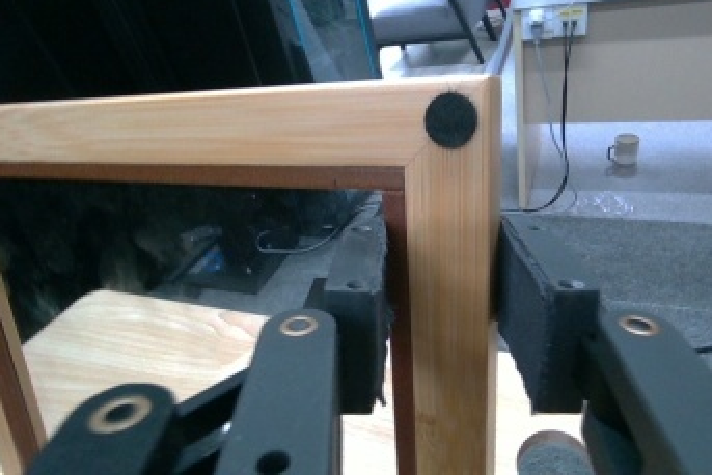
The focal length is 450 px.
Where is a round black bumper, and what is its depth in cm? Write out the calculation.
Position in the image: (449, 121)
Opposite edges: (450, 92), (450, 148)
Size in pixels = 148 - 92 = 56 px
Real size ≈ 1.0 cm
Distance = focal length * real size / size in pixels = 450 * 1.0 / 56 = 8.0 cm
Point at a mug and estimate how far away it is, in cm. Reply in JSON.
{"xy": [623, 150], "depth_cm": 172.8}
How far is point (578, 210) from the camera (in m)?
1.590
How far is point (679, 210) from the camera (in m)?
1.487
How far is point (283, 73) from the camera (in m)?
1.281
